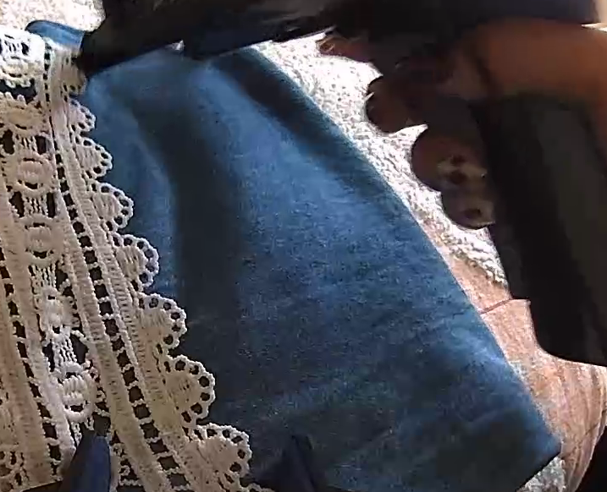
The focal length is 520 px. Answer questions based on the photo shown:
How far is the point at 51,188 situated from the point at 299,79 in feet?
0.531

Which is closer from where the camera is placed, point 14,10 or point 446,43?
point 446,43

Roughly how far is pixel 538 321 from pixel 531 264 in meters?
0.021

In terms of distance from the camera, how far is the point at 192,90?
194mm

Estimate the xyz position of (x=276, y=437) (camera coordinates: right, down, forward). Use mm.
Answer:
(-6, 48, 125)

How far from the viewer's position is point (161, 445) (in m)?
0.110

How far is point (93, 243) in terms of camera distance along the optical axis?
128 mm

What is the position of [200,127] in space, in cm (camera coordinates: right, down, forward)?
(-3.6, -4.4, 18.3)

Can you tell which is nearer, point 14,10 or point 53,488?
point 53,488

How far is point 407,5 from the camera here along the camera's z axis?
0.108 m

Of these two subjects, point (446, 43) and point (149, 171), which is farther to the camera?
point (149, 171)

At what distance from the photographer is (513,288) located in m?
0.151

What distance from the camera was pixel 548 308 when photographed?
13.4cm

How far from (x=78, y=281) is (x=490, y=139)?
109 mm

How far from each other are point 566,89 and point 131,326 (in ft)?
0.386

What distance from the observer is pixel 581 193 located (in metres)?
0.112

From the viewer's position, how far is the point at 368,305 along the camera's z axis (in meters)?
0.167

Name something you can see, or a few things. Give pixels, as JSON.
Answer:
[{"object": "white lace band", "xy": [116, 310]}, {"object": "lace strip", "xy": [56, 309]}]
